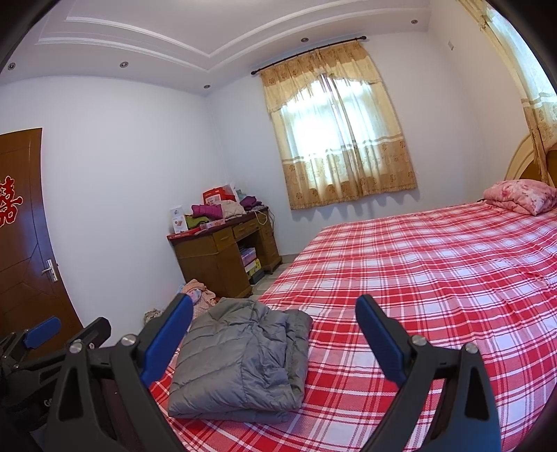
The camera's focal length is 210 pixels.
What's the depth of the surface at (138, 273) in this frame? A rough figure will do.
About 165 cm
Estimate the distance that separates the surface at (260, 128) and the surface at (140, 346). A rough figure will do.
About 279 cm
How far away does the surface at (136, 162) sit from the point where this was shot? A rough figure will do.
About 171 cm
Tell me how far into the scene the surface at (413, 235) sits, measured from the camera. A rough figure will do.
About 89 cm
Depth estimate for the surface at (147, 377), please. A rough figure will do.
About 6 cm
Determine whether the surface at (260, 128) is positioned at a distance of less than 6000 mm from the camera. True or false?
True
